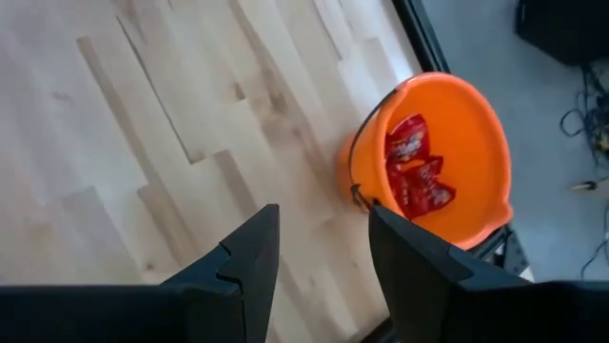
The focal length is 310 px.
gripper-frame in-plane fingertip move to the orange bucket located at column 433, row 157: Right 15 cm / down 6 cm
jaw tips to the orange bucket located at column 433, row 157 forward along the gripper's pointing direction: 26 cm
